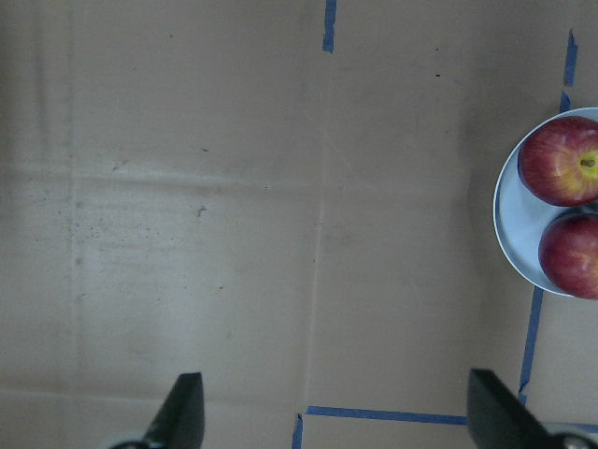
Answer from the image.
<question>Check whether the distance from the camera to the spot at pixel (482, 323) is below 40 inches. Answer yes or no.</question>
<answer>Yes.</answer>
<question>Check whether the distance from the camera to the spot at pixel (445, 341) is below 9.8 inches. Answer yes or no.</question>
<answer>No.</answer>
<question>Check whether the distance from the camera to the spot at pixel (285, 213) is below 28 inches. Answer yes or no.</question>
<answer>Yes.</answer>
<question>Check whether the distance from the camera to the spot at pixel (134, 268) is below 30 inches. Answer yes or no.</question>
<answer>Yes.</answer>
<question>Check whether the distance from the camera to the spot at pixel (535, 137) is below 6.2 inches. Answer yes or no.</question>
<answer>No.</answer>
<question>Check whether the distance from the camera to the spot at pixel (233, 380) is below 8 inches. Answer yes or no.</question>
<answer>No.</answer>
